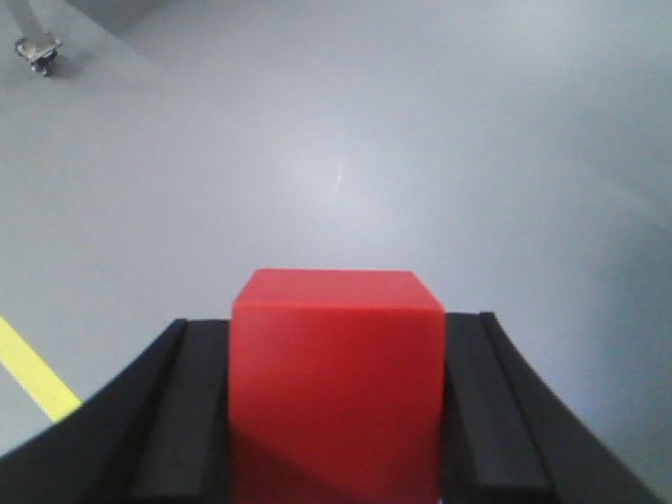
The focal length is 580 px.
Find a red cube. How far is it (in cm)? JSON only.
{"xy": [338, 351], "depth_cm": 10.7}
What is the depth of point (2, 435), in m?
1.04
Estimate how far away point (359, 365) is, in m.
0.11
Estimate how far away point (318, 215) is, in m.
1.28
